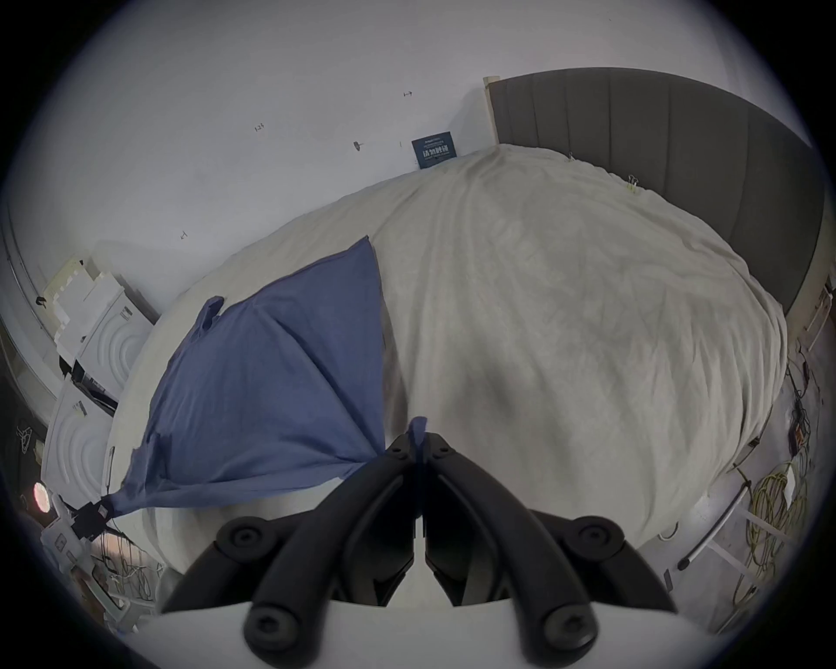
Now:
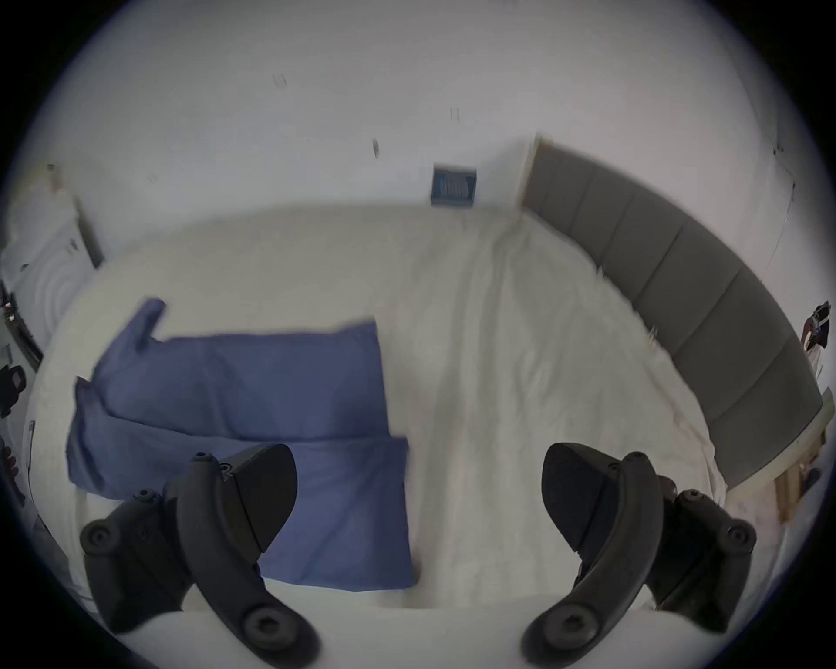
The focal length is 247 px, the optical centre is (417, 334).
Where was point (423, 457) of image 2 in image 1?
[407, 302]
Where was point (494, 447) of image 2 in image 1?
[470, 282]
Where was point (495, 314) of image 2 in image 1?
[466, 208]
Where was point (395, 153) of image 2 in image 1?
[373, 141]
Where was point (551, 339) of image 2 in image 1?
[520, 208]
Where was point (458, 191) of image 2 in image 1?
[440, 152]
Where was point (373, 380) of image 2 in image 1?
[369, 271]
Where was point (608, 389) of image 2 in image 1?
[589, 227]
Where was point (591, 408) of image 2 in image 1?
[572, 242]
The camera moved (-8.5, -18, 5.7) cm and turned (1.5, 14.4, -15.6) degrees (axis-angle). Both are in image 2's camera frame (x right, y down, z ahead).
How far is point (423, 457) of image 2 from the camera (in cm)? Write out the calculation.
Same point in image 1: (407, 302)
Lens distortion: too large to triangulate
Depth by eye ≈ 24.9 cm
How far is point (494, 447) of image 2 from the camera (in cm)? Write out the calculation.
Same point in image 1: (470, 282)
Lens distortion: too large to triangulate
Depth by eye ≈ 26.0 cm
